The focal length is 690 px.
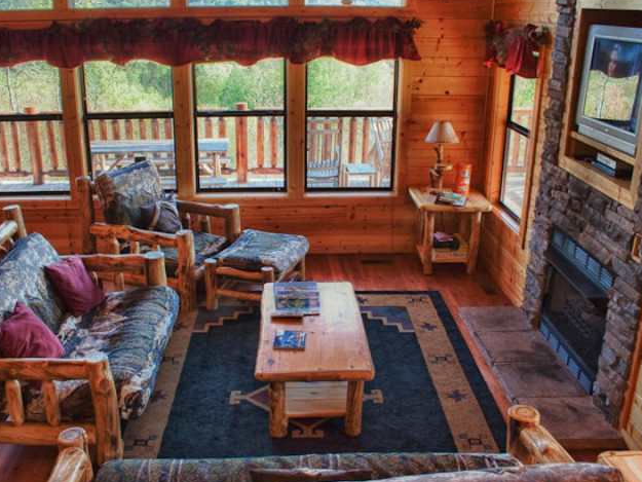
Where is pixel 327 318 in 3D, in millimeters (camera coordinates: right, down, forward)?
(34, 439, 3922)

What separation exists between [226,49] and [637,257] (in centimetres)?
340

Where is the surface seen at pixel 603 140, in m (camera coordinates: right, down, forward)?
(1.52, -0.54, 3.75)

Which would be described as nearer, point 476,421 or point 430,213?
point 476,421

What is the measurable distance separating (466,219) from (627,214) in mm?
2615

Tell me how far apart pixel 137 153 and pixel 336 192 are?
1746 millimetres

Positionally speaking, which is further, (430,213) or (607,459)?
(430,213)

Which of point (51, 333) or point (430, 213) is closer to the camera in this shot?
point (51, 333)

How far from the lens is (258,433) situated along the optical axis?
3.57 metres

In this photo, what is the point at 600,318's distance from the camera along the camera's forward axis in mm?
3860

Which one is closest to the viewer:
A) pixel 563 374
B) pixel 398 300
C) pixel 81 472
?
pixel 81 472

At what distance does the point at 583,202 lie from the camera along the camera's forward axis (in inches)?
156

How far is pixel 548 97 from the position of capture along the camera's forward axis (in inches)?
178

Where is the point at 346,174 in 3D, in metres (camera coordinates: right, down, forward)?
(0.22, -0.59, 6.05)

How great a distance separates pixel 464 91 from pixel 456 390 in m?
2.76

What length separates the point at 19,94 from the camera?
223 inches

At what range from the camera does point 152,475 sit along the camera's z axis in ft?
8.22

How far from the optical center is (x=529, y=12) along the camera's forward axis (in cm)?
484

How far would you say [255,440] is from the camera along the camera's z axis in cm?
352

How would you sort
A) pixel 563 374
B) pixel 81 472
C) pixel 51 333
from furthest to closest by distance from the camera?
1. pixel 563 374
2. pixel 51 333
3. pixel 81 472

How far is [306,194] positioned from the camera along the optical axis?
6.00m

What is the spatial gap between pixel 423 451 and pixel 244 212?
3.04 metres

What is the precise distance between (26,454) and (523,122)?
4.01 meters
